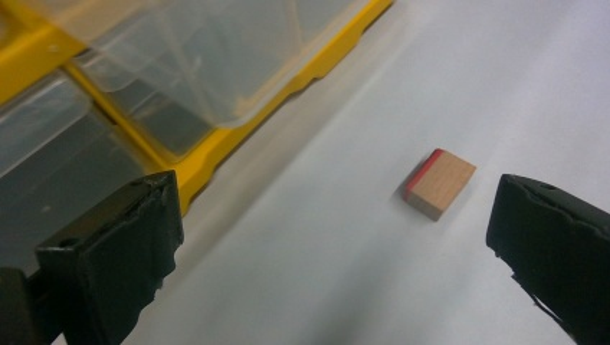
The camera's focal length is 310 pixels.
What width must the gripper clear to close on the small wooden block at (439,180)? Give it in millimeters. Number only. 23
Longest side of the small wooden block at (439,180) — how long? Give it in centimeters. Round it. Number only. 4
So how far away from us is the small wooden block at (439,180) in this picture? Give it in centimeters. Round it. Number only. 17
